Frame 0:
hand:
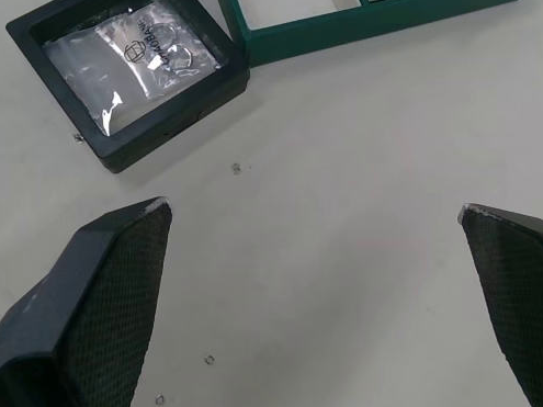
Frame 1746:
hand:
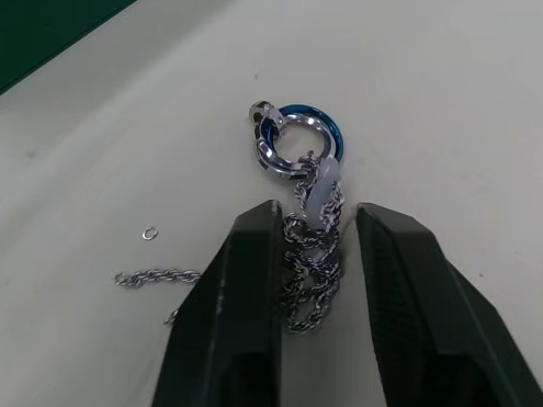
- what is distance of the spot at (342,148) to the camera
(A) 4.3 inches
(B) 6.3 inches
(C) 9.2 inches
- (A)
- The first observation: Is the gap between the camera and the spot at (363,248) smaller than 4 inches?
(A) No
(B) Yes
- (A)
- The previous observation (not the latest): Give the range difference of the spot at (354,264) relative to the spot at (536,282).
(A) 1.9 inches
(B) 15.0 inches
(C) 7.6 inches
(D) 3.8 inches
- (D)
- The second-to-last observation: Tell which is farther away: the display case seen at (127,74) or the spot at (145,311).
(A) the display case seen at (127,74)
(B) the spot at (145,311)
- (A)
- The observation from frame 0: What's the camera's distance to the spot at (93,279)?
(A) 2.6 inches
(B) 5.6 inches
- (A)
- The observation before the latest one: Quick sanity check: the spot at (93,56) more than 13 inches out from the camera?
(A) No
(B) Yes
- (A)
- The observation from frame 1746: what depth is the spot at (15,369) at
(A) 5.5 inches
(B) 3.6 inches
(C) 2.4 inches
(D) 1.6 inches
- (B)
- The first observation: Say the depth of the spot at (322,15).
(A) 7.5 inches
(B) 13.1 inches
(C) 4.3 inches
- (A)
